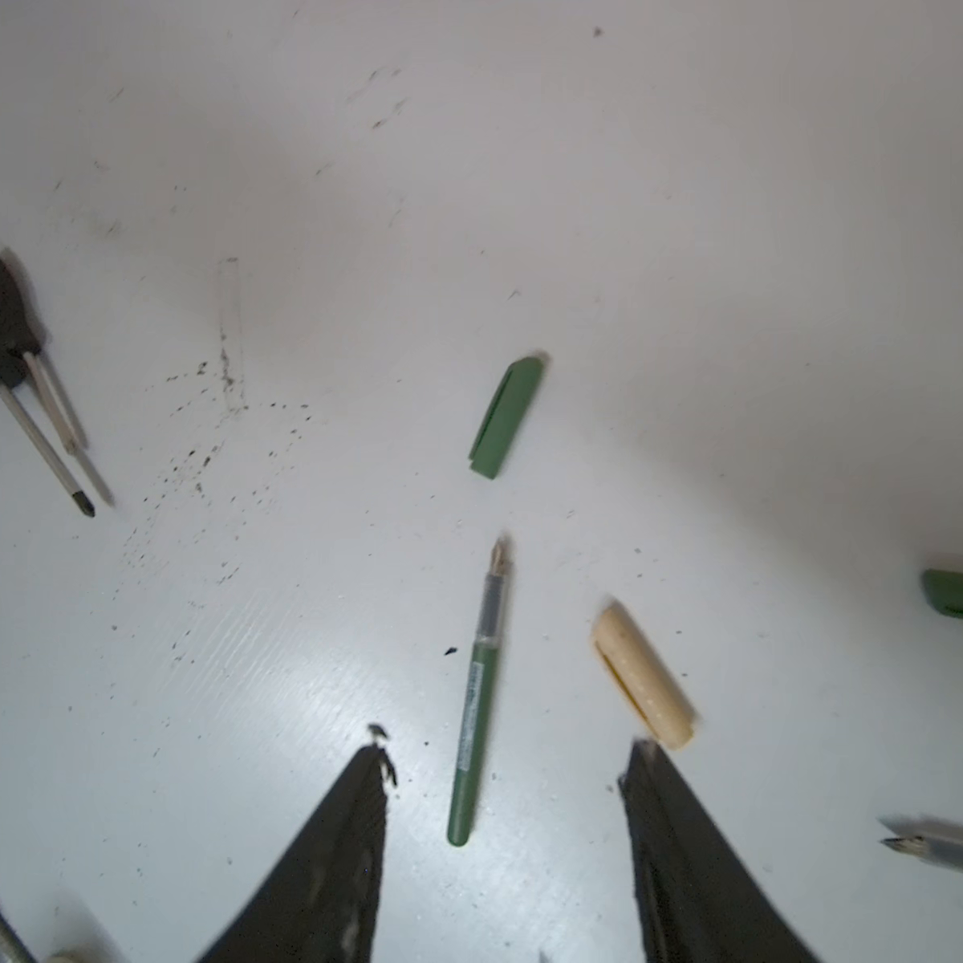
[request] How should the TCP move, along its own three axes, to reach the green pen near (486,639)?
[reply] Left 0.007 m / down 0.087 m / forward 0.123 m
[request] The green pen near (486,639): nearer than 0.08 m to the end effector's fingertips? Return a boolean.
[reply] False
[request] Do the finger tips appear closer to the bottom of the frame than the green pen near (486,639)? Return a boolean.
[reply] True
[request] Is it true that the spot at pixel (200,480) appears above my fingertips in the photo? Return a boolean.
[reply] True
